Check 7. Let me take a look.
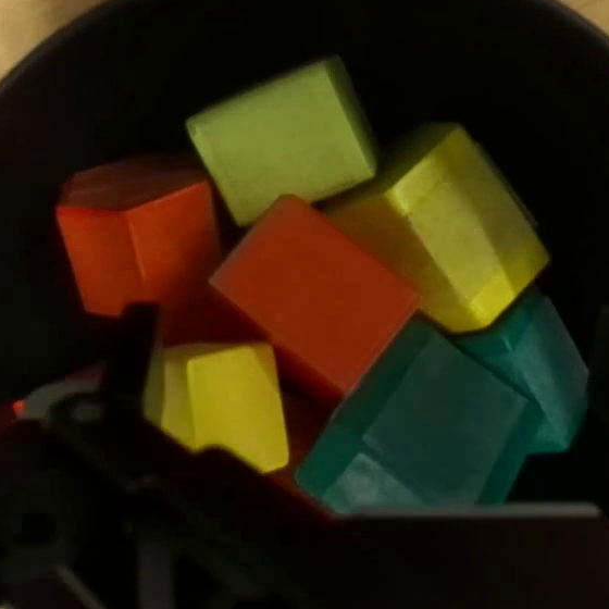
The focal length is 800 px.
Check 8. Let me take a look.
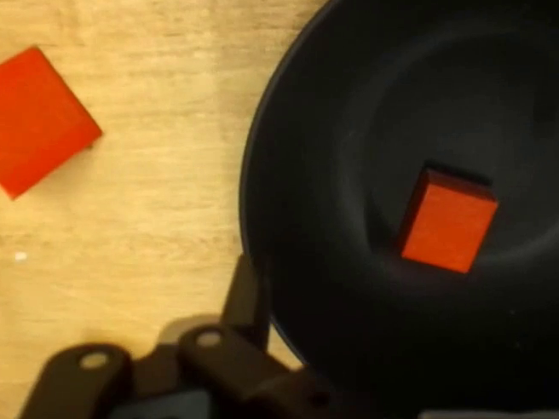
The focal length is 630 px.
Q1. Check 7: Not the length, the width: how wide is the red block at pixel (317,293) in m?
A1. Around 0.038 m

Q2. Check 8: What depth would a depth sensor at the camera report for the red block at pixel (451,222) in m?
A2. Around 0.238 m

